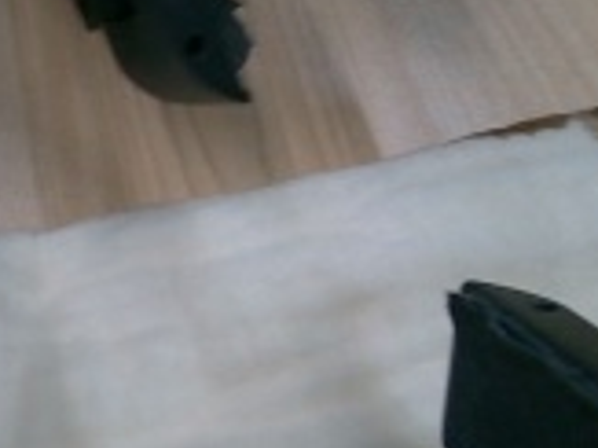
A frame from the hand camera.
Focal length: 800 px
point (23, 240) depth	140mm
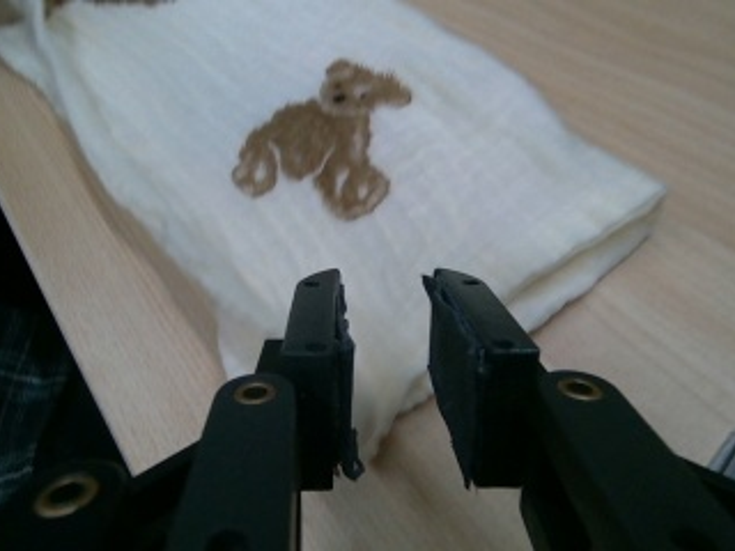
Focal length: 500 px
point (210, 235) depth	167mm
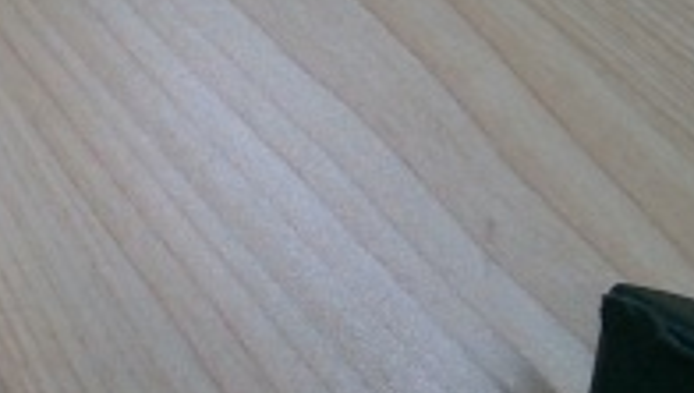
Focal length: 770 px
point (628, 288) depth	93mm
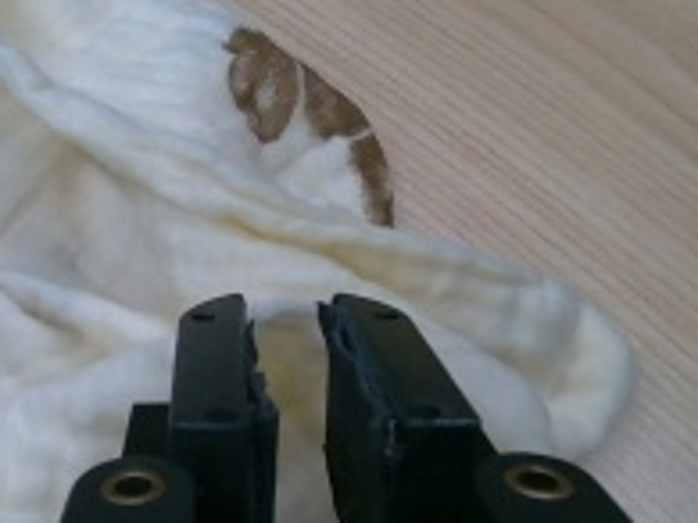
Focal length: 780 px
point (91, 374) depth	117mm
